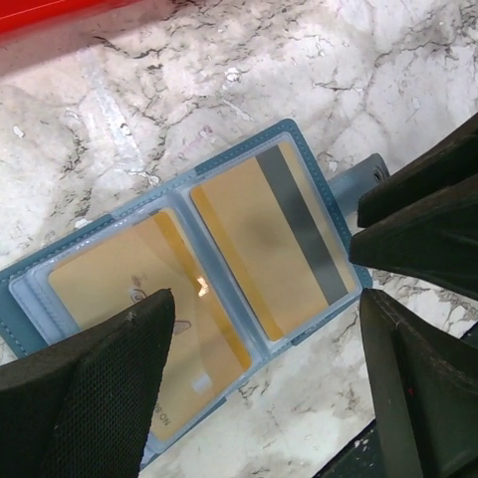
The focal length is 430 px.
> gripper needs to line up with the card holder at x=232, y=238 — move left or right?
Left
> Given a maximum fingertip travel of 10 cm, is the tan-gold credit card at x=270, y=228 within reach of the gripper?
Yes
